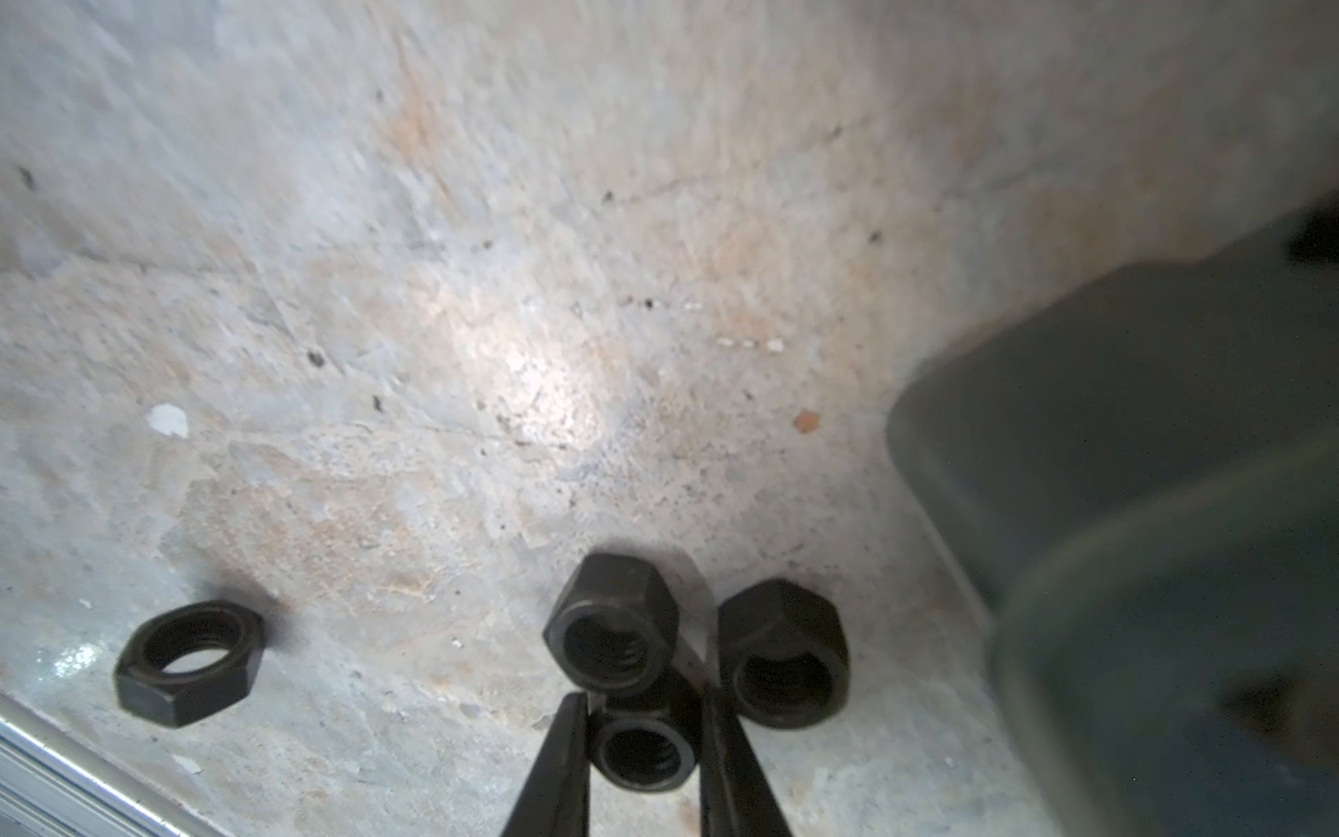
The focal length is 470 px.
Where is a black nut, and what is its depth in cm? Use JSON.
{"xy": [169, 699], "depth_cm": 9.1}
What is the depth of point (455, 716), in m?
0.113
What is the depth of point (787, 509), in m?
0.079
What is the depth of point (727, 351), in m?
0.071
